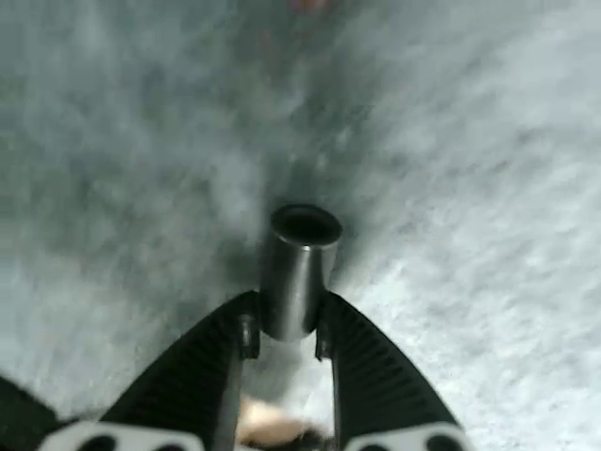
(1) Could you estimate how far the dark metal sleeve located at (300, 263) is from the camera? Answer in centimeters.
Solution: Estimated at 9.8 cm.
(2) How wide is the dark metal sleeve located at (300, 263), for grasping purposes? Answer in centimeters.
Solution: Around 1.7 cm across.
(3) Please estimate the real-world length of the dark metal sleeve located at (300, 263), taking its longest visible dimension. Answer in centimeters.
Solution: I make the dark metal sleeve located at (300, 263) about 3.8 cm.
